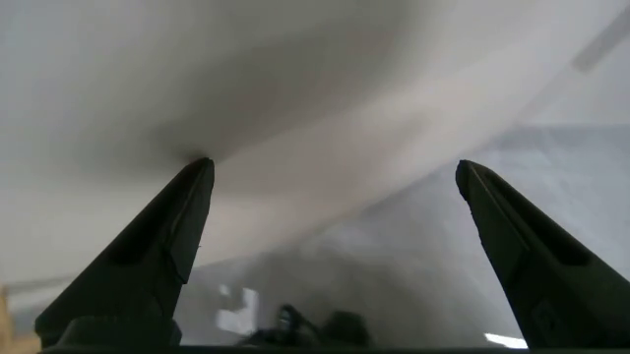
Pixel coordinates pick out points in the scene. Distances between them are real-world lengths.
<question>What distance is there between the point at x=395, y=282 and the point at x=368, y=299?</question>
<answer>Approximately 6.4 cm.</answer>
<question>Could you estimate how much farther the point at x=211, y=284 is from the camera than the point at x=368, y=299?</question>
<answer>The point at x=211, y=284 is farther by 12.9 cm.</answer>
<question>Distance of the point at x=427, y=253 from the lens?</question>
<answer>About 61.8 cm from the camera.</answer>
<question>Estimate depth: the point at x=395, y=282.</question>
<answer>About 63.3 cm from the camera.</answer>
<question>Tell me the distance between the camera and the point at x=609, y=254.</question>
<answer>The camera is 52.6 cm from the point at x=609, y=254.</answer>
